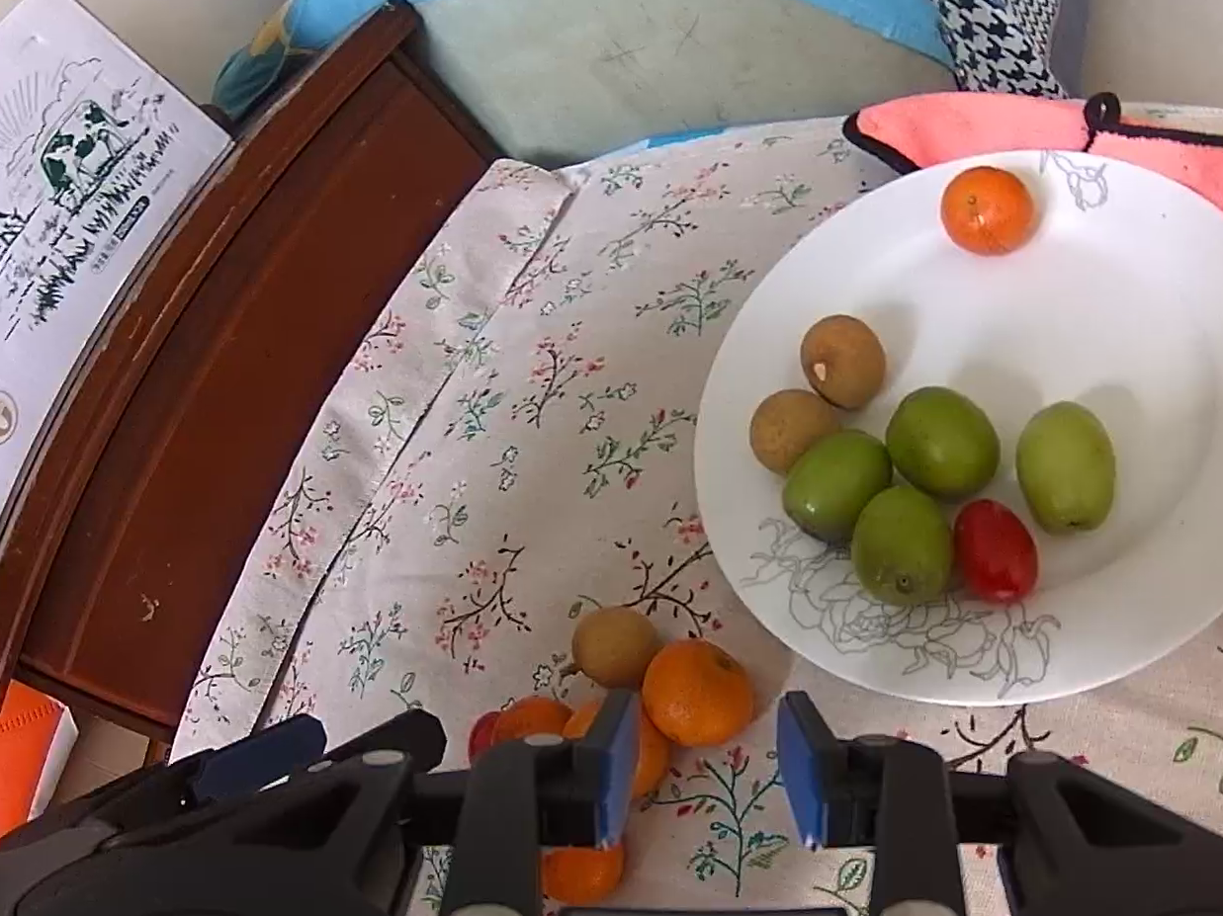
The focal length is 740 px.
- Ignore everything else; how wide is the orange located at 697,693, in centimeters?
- Something like 2.9 cm.
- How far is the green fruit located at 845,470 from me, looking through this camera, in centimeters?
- Somewhere near 20.4 cm.
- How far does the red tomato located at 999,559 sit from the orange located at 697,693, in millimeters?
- About 87 mm, straight-line.
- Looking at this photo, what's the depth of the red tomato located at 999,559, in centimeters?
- I'd estimate 17.4 cm.
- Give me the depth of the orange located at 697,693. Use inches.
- Depth: 7.8 in.
